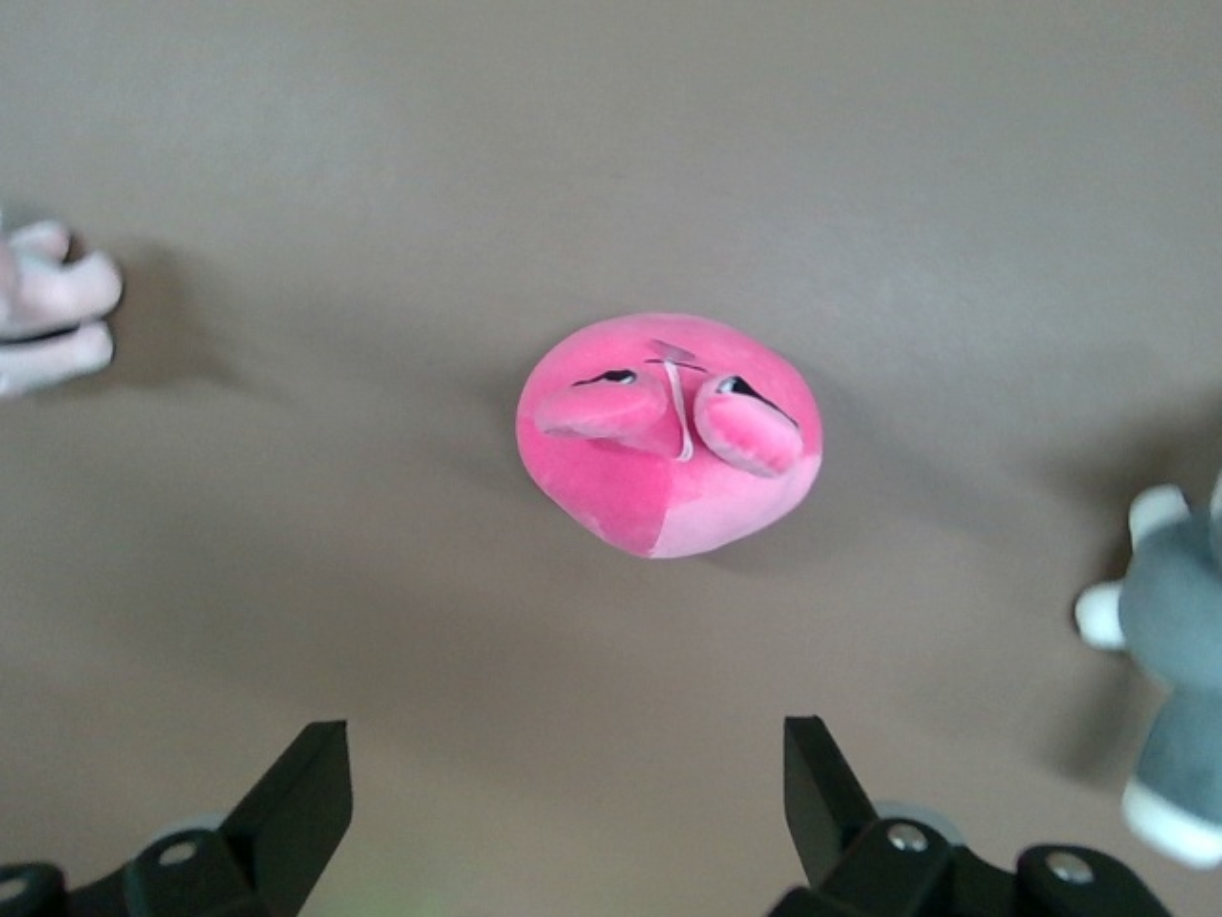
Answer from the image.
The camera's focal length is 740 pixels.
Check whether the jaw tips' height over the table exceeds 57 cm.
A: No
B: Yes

A: No

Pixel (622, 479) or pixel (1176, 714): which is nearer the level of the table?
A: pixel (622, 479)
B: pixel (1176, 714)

B: pixel (1176, 714)

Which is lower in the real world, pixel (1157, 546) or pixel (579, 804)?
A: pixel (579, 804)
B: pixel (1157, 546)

A: pixel (579, 804)

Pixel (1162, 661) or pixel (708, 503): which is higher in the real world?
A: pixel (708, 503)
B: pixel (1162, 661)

A: pixel (708, 503)

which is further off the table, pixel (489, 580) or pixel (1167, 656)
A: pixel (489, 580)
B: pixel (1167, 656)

B: pixel (1167, 656)

